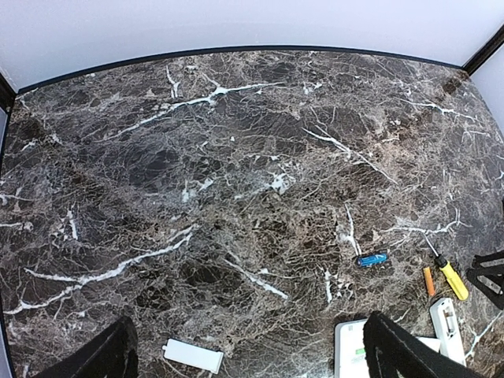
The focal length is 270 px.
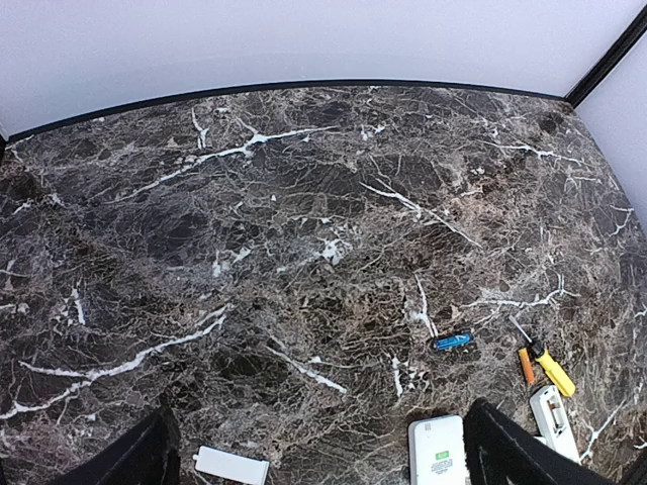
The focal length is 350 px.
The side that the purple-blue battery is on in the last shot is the right.
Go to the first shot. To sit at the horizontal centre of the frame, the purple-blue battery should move left.
